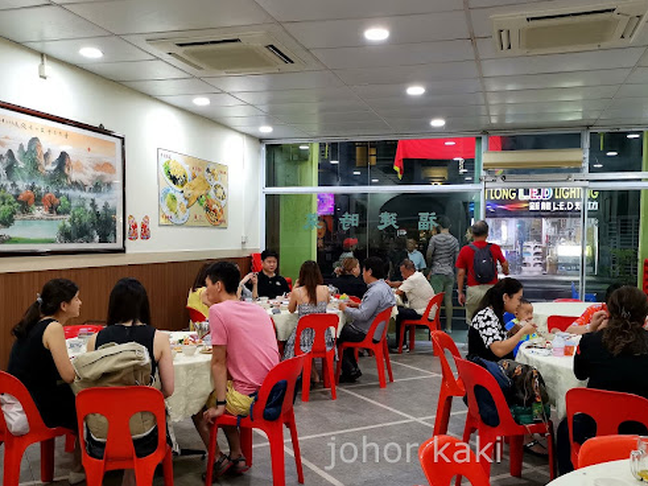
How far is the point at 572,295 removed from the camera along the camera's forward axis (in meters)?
9.20

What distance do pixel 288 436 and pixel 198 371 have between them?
52.5 inches

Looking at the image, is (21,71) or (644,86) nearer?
(21,71)

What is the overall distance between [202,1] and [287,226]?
6.26 meters

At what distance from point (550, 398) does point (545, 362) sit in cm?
22

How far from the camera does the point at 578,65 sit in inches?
219

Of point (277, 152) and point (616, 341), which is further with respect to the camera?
point (277, 152)

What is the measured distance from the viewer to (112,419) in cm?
299

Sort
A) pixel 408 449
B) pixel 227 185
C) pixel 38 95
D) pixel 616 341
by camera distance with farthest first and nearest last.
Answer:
1. pixel 227 185
2. pixel 38 95
3. pixel 408 449
4. pixel 616 341

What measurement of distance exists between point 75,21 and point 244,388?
2.98 m

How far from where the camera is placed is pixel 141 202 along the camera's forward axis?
22.8 feet

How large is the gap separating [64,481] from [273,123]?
19.2 feet

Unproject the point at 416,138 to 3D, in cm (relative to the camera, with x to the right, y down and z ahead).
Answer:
(140, -158, 945)

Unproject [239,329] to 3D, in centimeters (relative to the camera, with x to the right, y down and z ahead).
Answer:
(-51, 52, 371)

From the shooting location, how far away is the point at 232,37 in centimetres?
493

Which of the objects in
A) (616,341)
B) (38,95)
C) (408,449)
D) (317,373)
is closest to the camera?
(616,341)

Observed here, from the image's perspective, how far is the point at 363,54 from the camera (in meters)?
5.38

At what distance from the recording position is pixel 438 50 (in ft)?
17.2

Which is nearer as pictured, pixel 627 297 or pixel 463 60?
pixel 627 297

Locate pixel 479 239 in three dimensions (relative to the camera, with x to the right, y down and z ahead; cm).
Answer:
(206, -4, 823)

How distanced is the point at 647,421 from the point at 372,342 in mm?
3756

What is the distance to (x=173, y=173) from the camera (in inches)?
297

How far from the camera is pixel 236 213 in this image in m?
9.38
